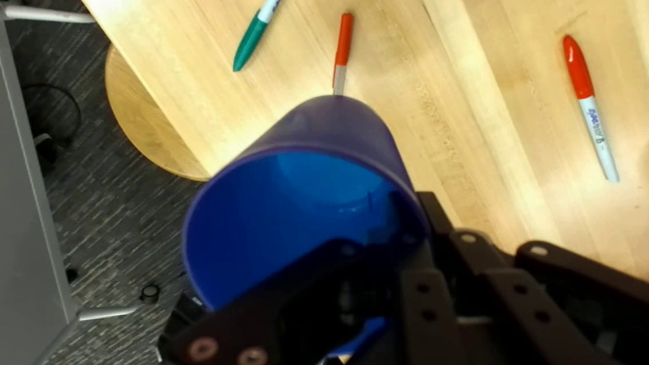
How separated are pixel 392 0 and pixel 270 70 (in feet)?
0.40

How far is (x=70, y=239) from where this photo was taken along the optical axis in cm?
187.1

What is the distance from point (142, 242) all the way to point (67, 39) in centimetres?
82.7

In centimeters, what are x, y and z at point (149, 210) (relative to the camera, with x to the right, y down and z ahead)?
(-70.4, 11.0, 172.2)

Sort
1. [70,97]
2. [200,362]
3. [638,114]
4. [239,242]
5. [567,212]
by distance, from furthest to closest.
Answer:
[70,97] > [567,212] > [638,114] > [239,242] > [200,362]

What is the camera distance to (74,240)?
73.60 inches

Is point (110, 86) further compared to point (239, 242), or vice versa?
point (110, 86)

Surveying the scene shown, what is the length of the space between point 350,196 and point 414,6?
0.647 ft

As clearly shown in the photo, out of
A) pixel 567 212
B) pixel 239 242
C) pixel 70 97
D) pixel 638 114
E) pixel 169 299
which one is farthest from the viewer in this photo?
pixel 169 299

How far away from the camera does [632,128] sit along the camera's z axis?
1.141 feet

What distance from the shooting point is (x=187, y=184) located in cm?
163.4

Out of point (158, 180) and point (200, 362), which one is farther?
point (158, 180)

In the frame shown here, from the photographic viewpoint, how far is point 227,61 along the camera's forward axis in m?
0.38

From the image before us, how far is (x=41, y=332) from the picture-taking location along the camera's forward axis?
62.07 inches

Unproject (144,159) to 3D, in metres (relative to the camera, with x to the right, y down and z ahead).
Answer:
(-0.681, -0.090, 1.615)

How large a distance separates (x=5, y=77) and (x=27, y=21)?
253 millimetres

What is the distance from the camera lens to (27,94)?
1561mm

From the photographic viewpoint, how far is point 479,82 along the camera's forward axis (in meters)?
0.35

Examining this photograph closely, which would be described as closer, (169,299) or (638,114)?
(638,114)

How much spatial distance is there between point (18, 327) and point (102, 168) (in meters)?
0.60

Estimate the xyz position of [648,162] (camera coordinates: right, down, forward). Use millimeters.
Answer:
(284, -18, 358)

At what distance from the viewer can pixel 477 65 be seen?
1.139 feet

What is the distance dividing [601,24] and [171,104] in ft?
1.24
